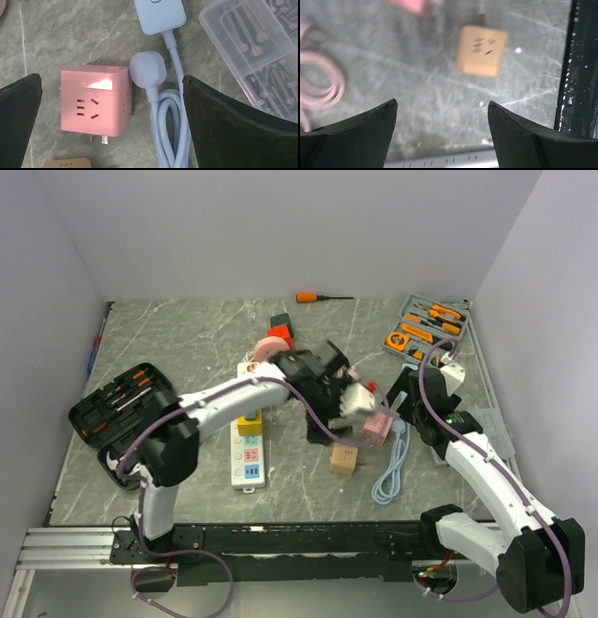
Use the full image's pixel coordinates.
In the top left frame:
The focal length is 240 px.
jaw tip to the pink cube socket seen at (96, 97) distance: 77mm
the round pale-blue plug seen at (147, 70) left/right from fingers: right by 32mm
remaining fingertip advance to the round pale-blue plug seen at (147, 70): 50mm
